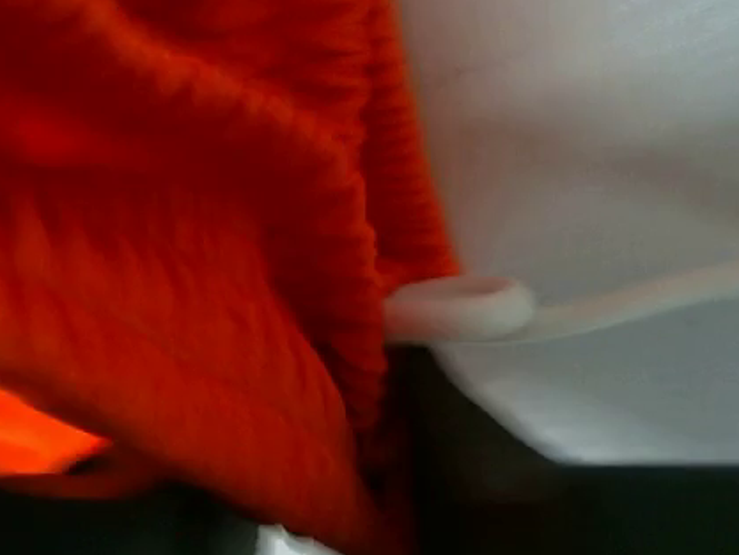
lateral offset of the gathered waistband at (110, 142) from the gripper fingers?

The TCP must translate sideways to align with the gathered waistband at (110, 142), by 3.0 cm to the left.

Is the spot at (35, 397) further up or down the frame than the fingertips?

The spot at (35, 397) is further down in the frame.

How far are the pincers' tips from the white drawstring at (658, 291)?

Measured from the fingertips, the white drawstring at (658, 291) is 6.3 cm away.

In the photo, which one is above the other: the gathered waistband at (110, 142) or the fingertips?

The gathered waistband at (110, 142) appears above the fingertips in the photo.

